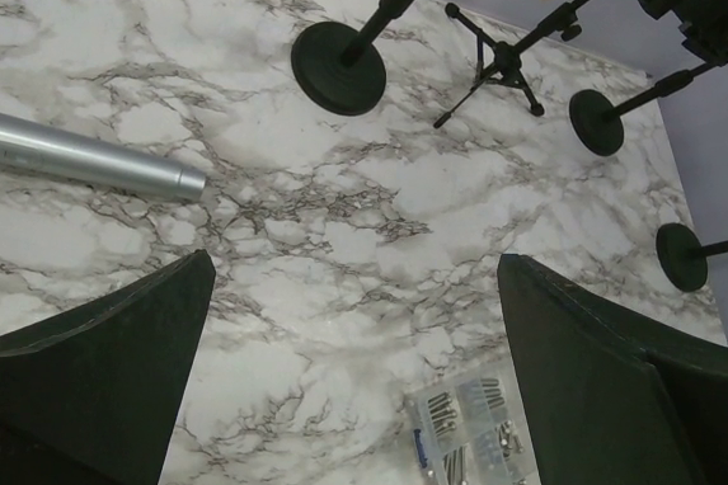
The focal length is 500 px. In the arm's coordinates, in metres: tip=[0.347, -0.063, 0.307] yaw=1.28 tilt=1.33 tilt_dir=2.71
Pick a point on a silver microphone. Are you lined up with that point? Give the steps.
Silver microphone: pixel (1, 139)
Going straight down, the gripper lands at: (182, 362)
Offset right in the image ≈ -0.146 m
Offset up in the image ≈ 0.134 m
Image right, in the arm's axes = (cos(yaw), sin(yaw)) = (cos(1.28), sin(1.28)) = (0.287, 0.958)
Image up, in the arm's axes = (-sin(yaw), cos(yaw)) = (-0.958, 0.287)
Move = offset right × image right + offset up × image up = -0.146 × (0.287, 0.958) + 0.134 × (-0.958, 0.287) = (-0.170, -0.101) m
New position = tip + move = (0.347, -0.063) + (-0.170, -0.101) = (0.177, -0.164) m
Distance to move = √((-0.170)² + (-0.101)²) = 0.198 m
Lined up (within 0.02 m)? 0.198 ≥ 0.02, so no
